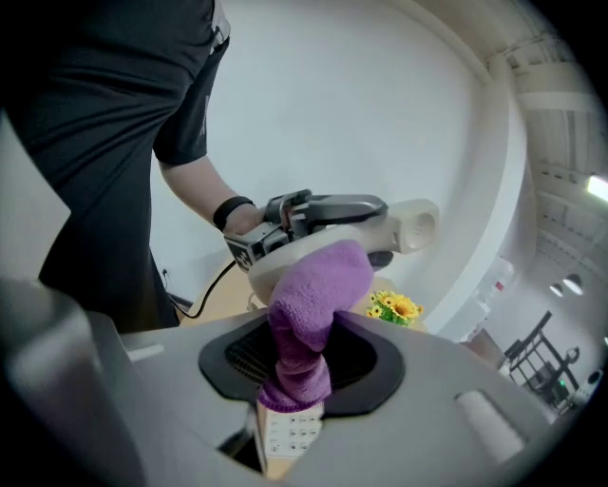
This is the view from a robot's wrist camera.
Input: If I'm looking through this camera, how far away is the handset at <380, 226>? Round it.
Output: 13 cm
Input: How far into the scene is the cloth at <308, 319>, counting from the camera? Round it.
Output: 7 cm
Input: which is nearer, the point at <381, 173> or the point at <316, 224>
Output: the point at <316, 224>
